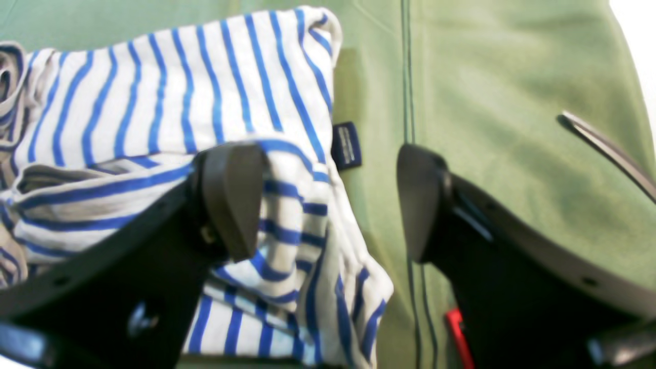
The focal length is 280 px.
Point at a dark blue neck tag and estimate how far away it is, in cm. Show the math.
Pixel: (346, 145)
Opposite edges: (340, 123), (349, 168)
Size in the image = √((349 − 340)² + (168 − 123)²) = 46 px
Actual size ≈ 3.2 cm
Distance from the camera = focal length × actual size ÷ size in the image = 280 × 3.2 ÷ 46 = 19.5 cm
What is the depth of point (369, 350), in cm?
13.8
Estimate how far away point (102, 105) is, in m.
0.175
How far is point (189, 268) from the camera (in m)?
0.078
